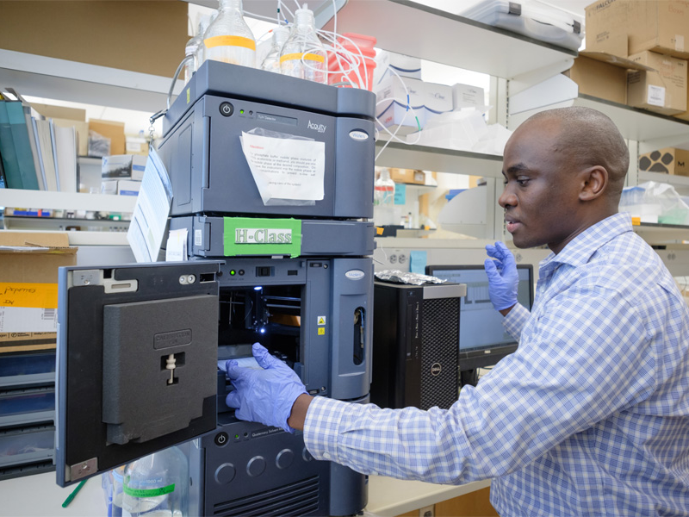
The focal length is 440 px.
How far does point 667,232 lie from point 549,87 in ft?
3.32

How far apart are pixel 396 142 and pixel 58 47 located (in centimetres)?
109

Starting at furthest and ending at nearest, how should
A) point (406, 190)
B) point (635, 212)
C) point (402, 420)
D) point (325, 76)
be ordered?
1. point (406, 190)
2. point (635, 212)
3. point (325, 76)
4. point (402, 420)

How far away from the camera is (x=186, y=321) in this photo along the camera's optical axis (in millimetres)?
594

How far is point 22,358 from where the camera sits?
1.01 m

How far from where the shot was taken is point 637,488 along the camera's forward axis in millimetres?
719

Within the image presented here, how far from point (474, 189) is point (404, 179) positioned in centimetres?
310

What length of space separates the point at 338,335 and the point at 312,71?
1.68 feet

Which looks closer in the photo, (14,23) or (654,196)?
(14,23)

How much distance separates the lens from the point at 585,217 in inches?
32.1

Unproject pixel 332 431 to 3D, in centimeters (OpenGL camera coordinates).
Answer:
(-2, -26, -68)

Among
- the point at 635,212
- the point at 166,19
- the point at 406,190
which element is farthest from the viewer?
the point at 406,190

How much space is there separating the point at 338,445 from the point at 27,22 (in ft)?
4.98

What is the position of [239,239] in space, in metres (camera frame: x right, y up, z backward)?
(-0.16, 0.03, -0.69)

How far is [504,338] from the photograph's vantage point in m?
1.55

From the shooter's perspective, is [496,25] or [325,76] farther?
[496,25]

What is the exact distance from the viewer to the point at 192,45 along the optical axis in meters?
0.97

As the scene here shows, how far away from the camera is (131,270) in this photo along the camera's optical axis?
55 centimetres

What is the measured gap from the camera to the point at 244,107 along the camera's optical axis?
2.30ft

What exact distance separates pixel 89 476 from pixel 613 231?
88cm

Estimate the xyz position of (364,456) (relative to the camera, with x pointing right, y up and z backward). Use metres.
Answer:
(0.03, -0.30, -0.67)

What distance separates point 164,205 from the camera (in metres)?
0.85

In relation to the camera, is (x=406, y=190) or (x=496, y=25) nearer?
(x=496, y=25)
